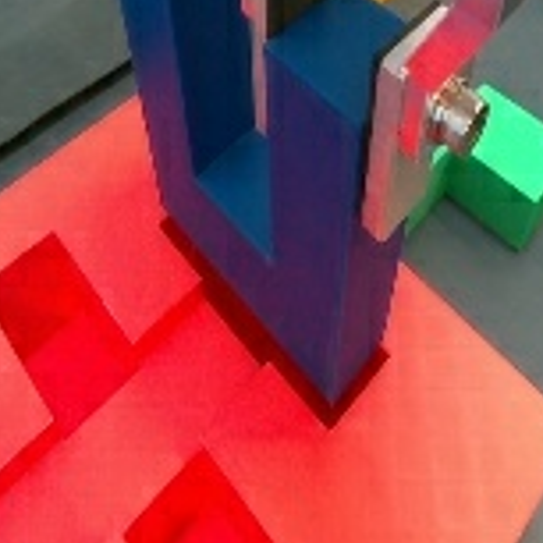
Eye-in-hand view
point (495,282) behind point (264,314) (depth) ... 0.09 meters
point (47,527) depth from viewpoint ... 0.19 meters
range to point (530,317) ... 0.28 meters
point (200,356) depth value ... 0.22 meters
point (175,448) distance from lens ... 0.21 meters
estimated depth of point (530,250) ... 0.30 meters
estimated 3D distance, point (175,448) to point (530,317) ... 0.18 meters
